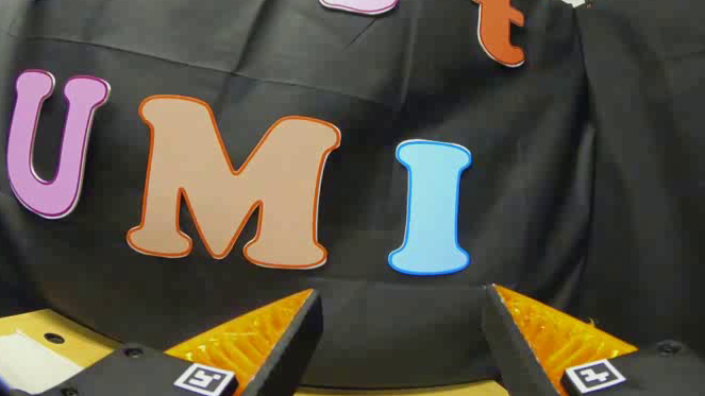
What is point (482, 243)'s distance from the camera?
0.61 m

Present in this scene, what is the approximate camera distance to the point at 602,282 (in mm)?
702

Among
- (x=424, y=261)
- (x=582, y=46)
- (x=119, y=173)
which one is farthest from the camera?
(x=582, y=46)

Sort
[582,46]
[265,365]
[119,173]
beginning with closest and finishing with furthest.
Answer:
1. [265,365]
2. [119,173]
3. [582,46]

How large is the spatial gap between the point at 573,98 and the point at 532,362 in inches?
35.10

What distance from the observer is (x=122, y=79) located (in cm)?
44.3

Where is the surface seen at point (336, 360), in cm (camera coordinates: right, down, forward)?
(-3.8, 33.0, 54.6)

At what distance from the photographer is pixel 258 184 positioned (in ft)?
1.65

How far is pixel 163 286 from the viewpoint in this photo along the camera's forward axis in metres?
0.48

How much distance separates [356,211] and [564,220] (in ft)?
1.72

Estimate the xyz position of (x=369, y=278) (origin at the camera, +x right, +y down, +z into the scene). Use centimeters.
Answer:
(2.5, 15.3, 55.4)

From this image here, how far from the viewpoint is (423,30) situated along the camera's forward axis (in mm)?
567

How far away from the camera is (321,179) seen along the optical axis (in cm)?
52.9

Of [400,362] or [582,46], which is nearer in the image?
[400,362]

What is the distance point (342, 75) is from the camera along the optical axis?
0.53 m

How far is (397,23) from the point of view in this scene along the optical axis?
0.55m

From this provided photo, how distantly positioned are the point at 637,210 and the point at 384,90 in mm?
705

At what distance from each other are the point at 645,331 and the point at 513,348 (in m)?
0.88

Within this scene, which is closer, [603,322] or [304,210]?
[304,210]

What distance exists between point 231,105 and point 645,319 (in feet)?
3.44

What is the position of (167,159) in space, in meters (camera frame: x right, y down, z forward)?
(-0.286, -0.054, 0.468)

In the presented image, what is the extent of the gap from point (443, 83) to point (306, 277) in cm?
46.2

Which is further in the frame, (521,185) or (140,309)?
(521,185)
